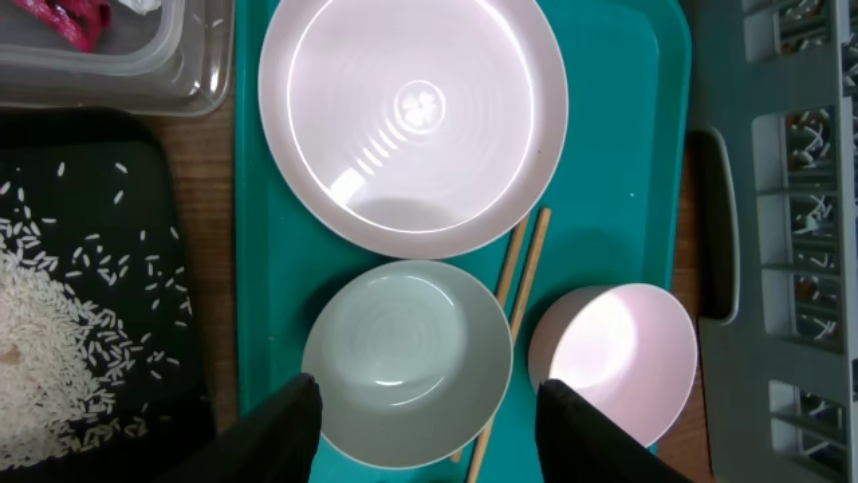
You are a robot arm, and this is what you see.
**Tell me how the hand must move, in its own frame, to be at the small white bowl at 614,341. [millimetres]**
It's 142 mm right, 142 mm down and 195 mm forward in the gripper's frame.

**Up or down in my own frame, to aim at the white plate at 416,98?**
Move the hand up.

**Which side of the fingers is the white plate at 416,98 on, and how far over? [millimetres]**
8 mm left, more or less.

